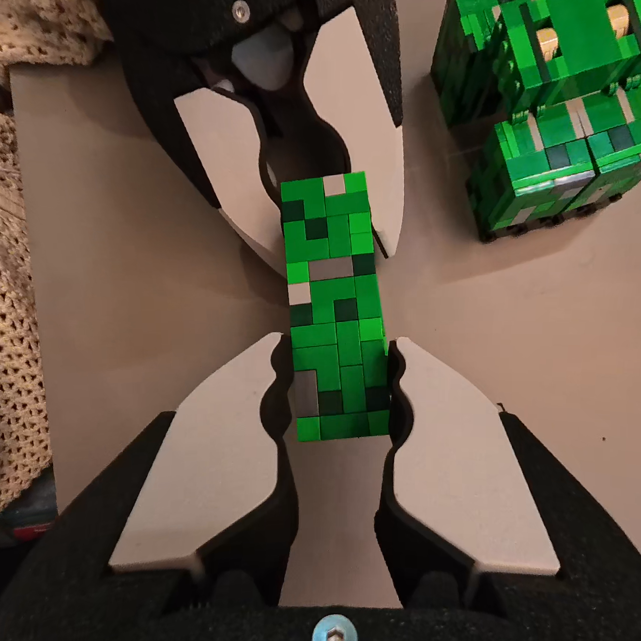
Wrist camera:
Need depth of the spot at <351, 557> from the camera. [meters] 0.187
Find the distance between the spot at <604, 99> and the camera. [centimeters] 16.4
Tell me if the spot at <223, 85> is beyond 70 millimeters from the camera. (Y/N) Y
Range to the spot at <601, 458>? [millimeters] 181
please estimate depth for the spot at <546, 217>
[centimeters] 19.0
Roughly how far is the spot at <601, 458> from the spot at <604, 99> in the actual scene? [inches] 6.3
